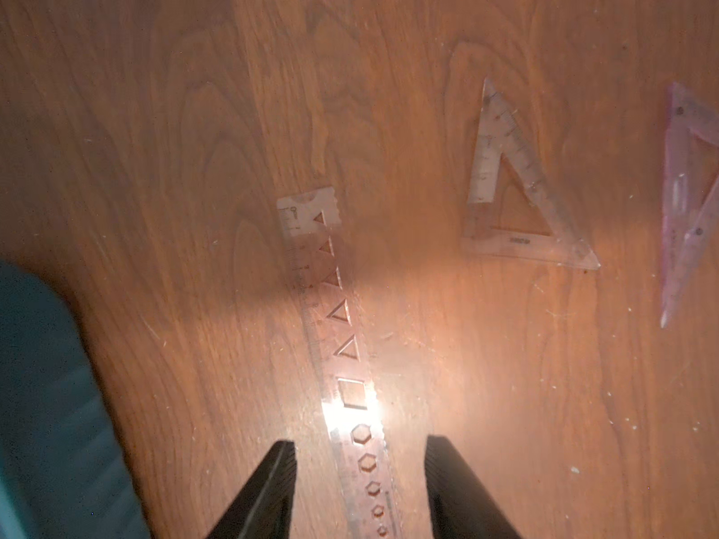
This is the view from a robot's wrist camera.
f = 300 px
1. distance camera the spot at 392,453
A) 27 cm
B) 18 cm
B) 18 cm
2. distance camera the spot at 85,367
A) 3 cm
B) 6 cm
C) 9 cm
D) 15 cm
D) 15 cm
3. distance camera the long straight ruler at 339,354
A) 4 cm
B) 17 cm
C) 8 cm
B) 17 cm
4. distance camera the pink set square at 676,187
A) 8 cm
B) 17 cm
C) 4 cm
B) 17 cm
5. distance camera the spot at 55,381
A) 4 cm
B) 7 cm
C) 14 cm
C) 14 cm
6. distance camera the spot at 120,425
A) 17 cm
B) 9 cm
A) 17 cm
